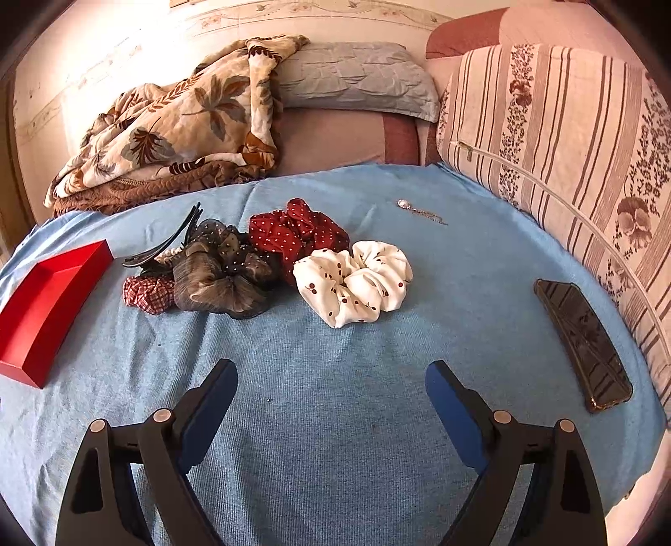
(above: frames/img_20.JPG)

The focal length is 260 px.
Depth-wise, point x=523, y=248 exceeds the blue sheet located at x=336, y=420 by 14.2 centimetres.
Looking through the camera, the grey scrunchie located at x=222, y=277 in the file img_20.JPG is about 18.2 centimetres away.
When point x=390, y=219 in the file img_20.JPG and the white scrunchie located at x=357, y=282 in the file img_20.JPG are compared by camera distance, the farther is point x=390, y=219 in the file img_20.JPG.
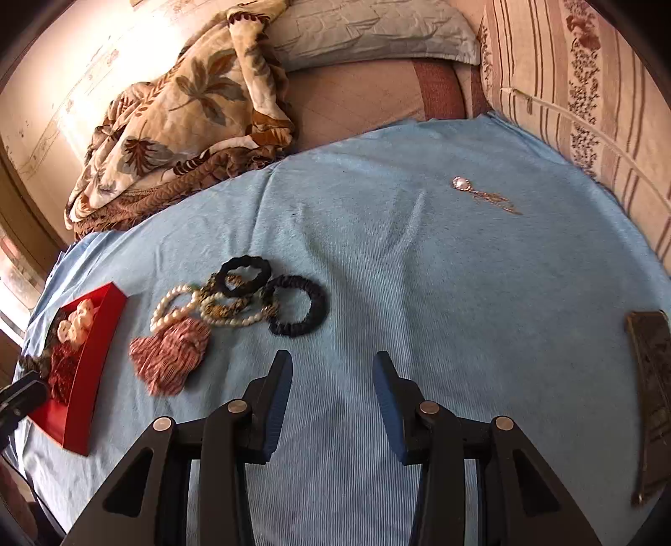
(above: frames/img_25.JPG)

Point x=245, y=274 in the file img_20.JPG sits 19.1 centimetres from the camera.
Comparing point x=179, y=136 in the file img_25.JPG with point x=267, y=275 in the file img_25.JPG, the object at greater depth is point x=179, y=136 in the file img_25.JPG.
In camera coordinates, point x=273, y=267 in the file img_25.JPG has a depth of 23.5 centimetres.
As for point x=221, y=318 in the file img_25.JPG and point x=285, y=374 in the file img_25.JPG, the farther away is point x=221, y=318 in the file img_25.JPG.
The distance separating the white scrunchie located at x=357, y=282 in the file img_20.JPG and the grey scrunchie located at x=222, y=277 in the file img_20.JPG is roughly 10.0 centimetres.
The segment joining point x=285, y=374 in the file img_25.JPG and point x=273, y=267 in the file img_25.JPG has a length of 14.9 centimetres.
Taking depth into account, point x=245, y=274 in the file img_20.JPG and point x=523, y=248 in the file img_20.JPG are 34.5 centimetres apart.
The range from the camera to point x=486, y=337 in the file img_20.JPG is 17.7 centimetres.
